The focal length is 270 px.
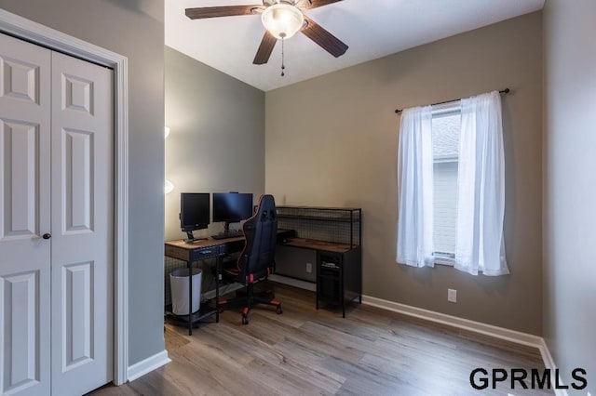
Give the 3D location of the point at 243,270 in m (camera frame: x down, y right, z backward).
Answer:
(0.74, -0.55, -2.73)

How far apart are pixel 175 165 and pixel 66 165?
1.36 m

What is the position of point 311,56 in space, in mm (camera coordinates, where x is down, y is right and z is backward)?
(-1595, 152, -3029)

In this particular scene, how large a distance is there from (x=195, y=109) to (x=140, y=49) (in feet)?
4.18

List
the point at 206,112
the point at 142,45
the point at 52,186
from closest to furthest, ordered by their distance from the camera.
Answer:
the point at 52,186 → the point at 142,45 → the point at 206,112

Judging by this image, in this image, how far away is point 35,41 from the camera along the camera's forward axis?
1.49 m

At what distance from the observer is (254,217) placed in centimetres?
271

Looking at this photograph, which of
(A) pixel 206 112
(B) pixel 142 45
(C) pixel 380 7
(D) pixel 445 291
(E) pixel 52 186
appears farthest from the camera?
(A) pixel 206 112

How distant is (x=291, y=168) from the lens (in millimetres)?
3857

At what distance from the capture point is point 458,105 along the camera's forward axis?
2.54 m

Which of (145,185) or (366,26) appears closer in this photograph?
(145,185)

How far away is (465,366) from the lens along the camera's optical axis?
2.02 metres

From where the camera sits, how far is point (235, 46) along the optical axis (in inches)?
112

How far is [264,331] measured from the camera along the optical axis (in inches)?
99.6

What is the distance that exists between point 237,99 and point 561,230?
3542 mm

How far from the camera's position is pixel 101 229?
1.76 meters

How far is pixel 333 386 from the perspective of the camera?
1810mm

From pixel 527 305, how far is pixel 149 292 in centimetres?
307

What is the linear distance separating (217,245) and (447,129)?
257 cm

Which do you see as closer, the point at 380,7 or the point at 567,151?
the point at 567,151

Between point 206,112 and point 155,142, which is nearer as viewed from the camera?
point 155,142

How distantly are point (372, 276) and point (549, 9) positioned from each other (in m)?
2.75

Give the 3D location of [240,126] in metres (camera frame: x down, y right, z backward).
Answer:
(-0.99, -0.79, -3.74)
